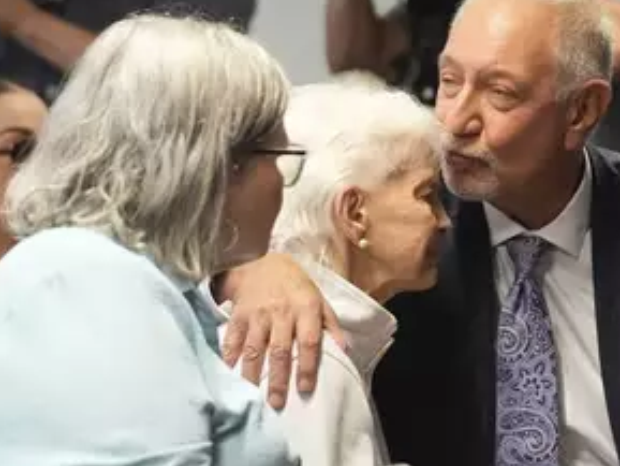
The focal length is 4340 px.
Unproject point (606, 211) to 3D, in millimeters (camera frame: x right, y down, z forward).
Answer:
(383, -28, 5616)

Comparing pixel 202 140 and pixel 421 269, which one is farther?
pixel 421 269

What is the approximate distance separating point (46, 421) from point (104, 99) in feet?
1.47

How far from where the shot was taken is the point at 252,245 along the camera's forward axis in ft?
14.3

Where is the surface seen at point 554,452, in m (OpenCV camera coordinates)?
(0.31, 0.28, 5.50)

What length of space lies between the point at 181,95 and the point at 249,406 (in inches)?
11.8

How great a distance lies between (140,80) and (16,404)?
0.44m

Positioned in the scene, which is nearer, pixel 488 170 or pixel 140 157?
pixel 140 157

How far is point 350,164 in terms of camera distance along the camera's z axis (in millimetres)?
5563

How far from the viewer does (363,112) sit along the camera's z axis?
5.64 meters

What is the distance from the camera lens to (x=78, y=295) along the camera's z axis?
381 cm

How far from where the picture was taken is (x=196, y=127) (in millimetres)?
4089

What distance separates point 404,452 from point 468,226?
0.31 metres

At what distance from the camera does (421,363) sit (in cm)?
573

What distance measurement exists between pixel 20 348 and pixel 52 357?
39mm

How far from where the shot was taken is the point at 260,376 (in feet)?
16.4

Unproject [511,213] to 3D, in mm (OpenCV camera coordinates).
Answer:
(263, -25, 5678)

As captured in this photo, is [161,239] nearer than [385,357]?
Yes

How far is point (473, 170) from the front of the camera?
5.52 m

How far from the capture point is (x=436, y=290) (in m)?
5.76

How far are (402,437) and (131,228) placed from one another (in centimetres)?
178
